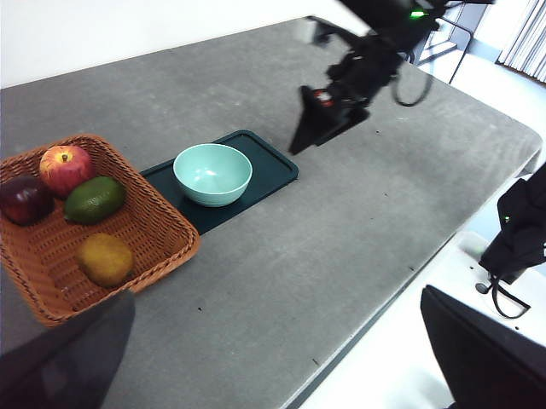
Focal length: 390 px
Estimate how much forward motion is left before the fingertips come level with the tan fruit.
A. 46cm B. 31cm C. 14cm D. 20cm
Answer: B.
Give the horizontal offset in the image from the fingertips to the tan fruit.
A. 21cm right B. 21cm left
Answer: B.
